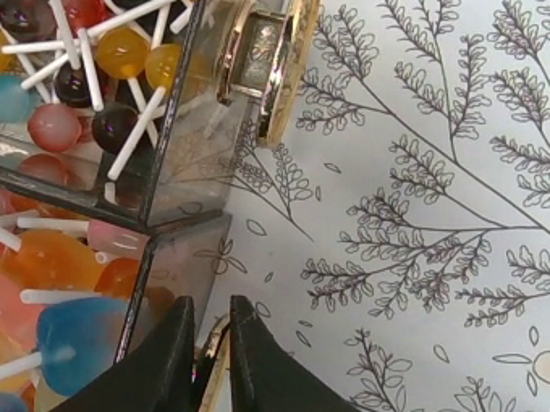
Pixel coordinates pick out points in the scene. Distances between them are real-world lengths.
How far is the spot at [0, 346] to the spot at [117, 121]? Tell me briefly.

Estimated: 6.5cm.

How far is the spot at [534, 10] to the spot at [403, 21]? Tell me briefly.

Estimated: 3.2cm.

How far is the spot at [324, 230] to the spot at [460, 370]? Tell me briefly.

Estimated: 5.3cm.

